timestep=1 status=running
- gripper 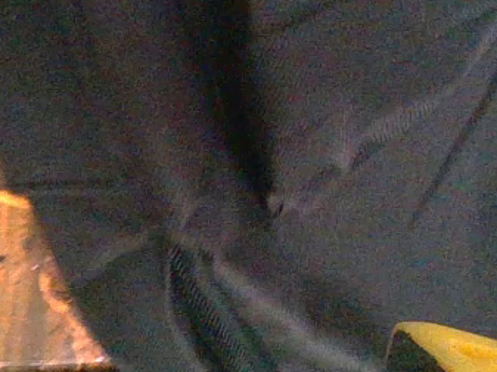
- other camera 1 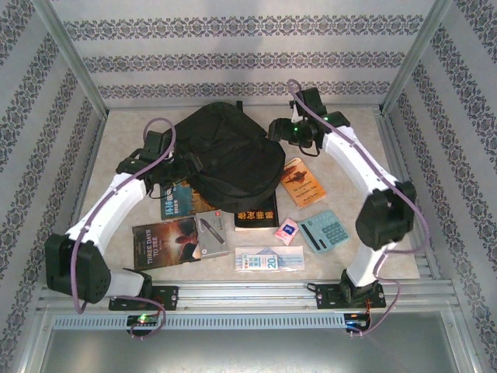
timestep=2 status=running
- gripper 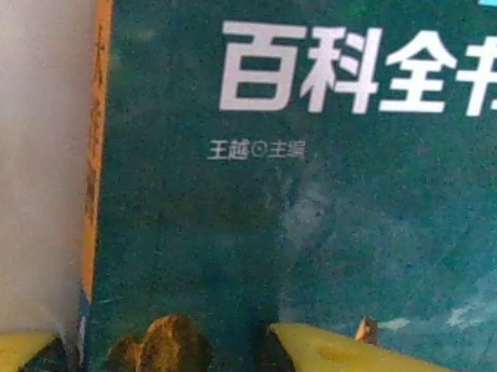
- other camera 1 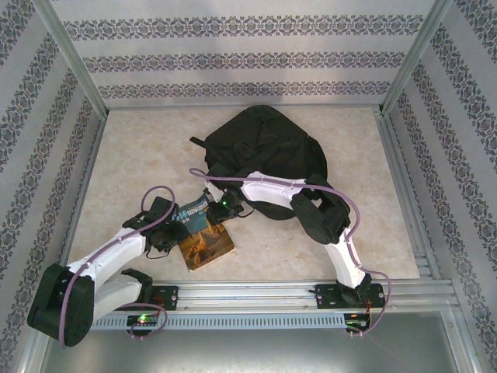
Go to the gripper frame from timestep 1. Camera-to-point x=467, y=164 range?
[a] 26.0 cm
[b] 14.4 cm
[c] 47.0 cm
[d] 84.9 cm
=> a
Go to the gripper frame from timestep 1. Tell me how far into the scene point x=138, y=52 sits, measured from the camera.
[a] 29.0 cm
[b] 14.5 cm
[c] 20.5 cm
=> b
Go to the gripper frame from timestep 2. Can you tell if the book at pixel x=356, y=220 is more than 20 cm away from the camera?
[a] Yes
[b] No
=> b
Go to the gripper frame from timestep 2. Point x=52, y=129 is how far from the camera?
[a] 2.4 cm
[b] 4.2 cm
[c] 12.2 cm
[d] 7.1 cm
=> d
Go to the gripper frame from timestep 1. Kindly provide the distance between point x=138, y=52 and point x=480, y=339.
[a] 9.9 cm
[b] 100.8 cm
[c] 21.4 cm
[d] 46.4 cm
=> a
